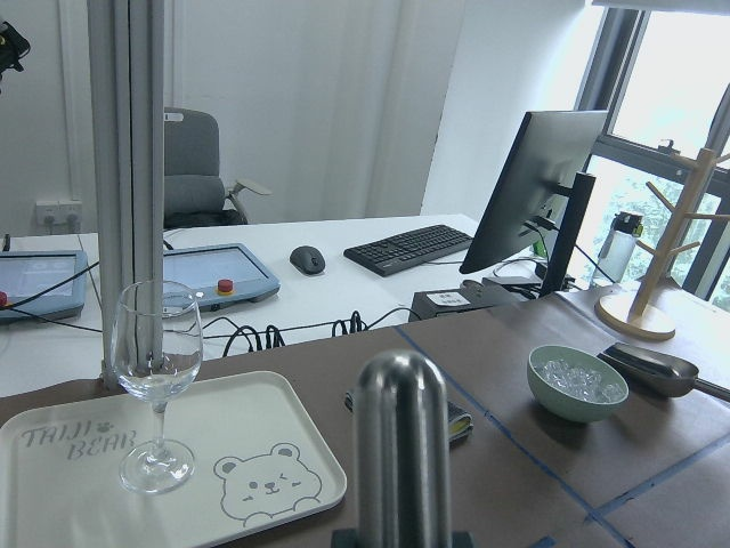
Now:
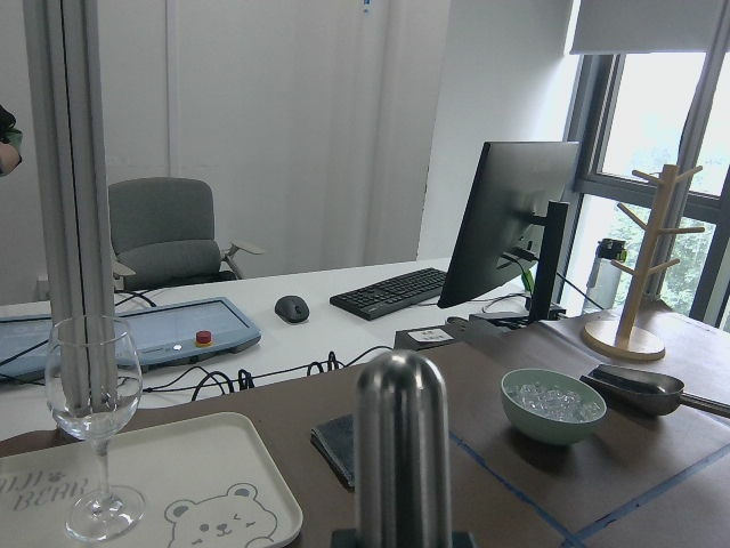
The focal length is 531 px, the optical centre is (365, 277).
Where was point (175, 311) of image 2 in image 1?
[193, 255]
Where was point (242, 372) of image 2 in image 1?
[270, 327]
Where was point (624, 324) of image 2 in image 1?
[639, 302]
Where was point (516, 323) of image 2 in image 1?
[528, 290]
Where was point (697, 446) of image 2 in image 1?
[706, 430]
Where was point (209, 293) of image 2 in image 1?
[223, 238]
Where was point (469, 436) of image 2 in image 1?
[495, 408]
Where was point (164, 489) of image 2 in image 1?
[211, 445]
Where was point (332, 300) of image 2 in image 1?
[346, 253]
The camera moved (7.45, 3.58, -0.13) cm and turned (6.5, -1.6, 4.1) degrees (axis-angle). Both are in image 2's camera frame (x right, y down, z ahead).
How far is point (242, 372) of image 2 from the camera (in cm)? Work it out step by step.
Match in image 1: (270, 327)
Lens distortion: small
Without the rotation = (270, 327) rotated by (-6.5, 1.6, -4.1) degrees = (290, 395)
Shift in x = 290 - 242 = 48 px
Pixels from centre = 290 - 365 = -75 px
Depth = (focal length * move right - pixels from centre * move ahead) / shift = (531 * 7.45 - (-75) * (-0.13)) / 48 = (3955.95 - 9.75) / 48 = 3946.2 / 48 = 82.2 cm
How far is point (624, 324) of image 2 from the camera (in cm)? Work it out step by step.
Match in image 1: (639, 302)
Lens distortion: small
Without the rotation = (639, 302) rotated by (-6.5, 1.6, -4.1) degrees = (664, 343)
Shift in x = 664 - 624 = 40 px
Pixels from centre = 664 - 365 = 299 px
Depth = (focal length * move right - pixels from centre * move ahead) / shift = (531 * 7.45 - 299 * (-0.13)) / 40 = (3955.95 - (-38.87)) / 40 = 3994.82 / 40 = 99.9 cm
